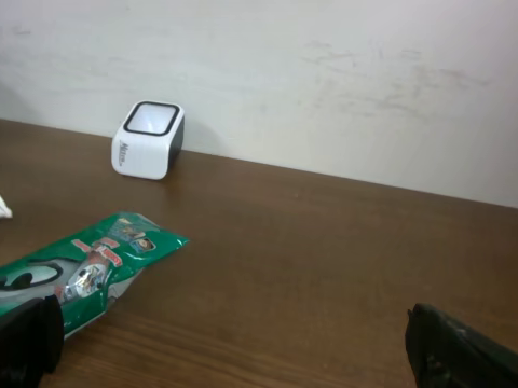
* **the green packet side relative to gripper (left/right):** left
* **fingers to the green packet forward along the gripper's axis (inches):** 7.5
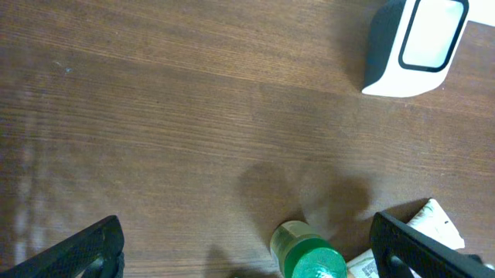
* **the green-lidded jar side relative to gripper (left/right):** right
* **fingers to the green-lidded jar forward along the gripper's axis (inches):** 4.6
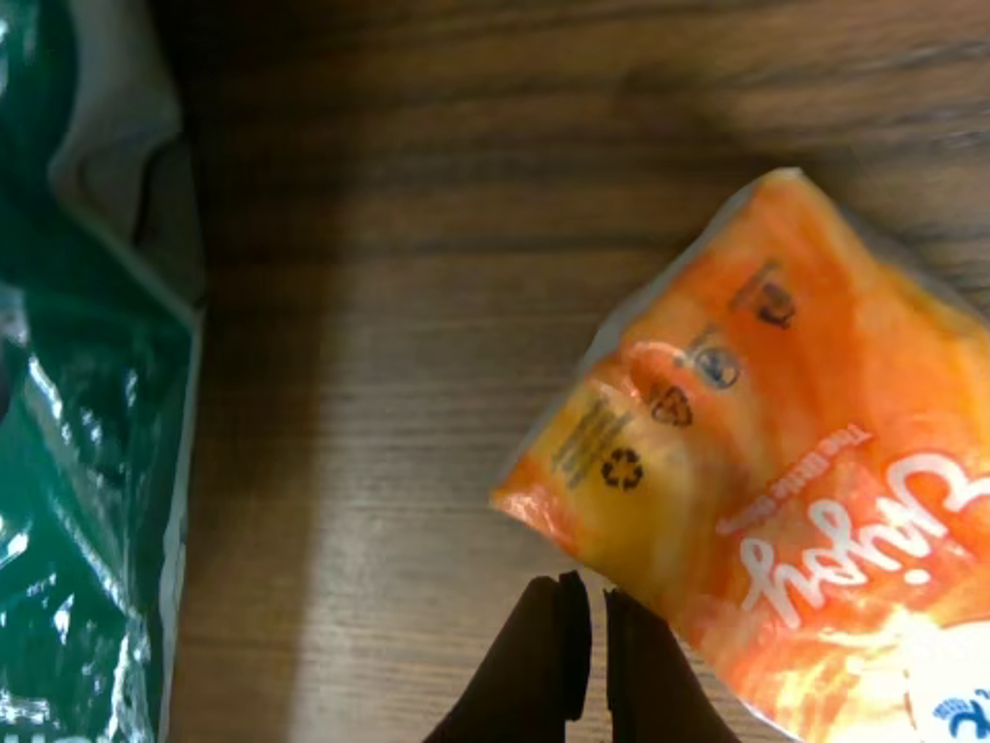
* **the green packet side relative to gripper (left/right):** left
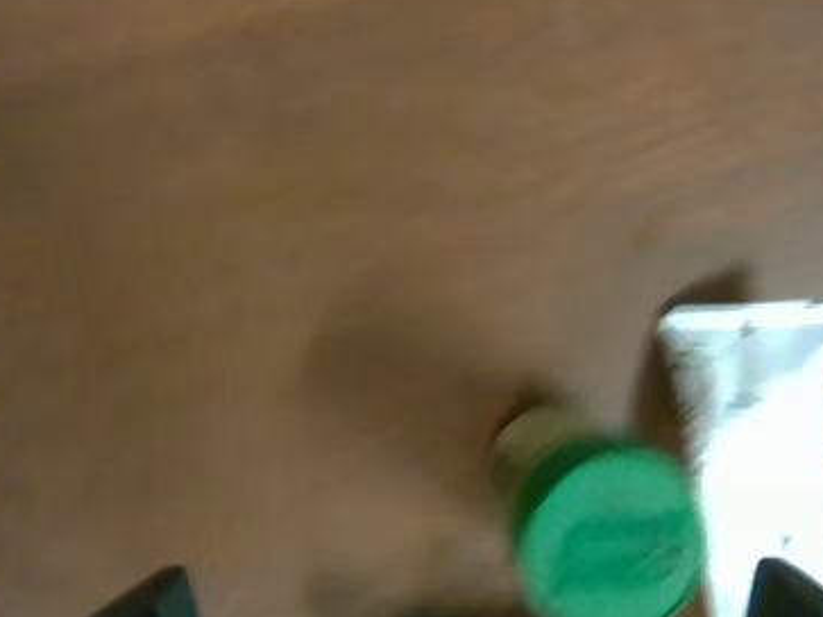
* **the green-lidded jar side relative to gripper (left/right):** right
